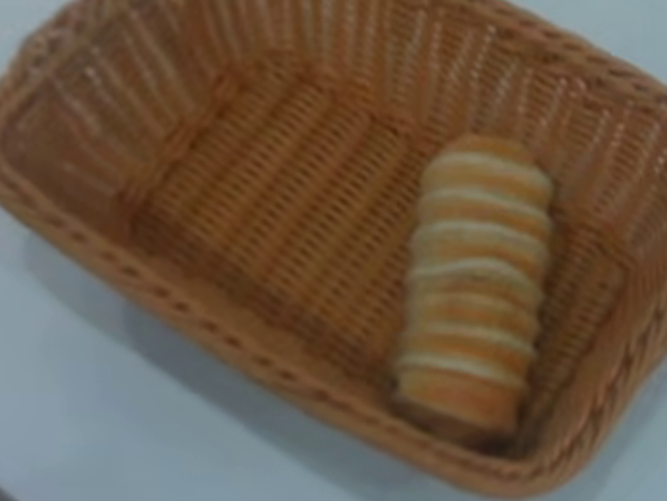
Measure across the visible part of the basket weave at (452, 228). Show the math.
True size ≈ 29.7 cm
Endpoints: (74, 4), (664, 354)
Size in the image = √((664 - 74)² + (354 - 4)²) = 686 px
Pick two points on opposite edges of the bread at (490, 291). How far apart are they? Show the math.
True size ≈ 5.8 cm
Endpoints: (408, 280), (541, 299)
Size in the image = √((541 - 408)² + (299 - 280)²) = 134 px
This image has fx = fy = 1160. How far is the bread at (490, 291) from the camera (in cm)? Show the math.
Distance from the camera = focal length × true size / size in the image = 1160 × 5.8 / 134 = 50.2 cm
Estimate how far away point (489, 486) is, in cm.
42.4
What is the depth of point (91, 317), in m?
0.55
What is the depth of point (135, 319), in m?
0.55
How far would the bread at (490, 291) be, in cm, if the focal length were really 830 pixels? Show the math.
Distance from the camera = focal length × true size / size in the image = 830 × 5.8 / 134 = 35.9 cm
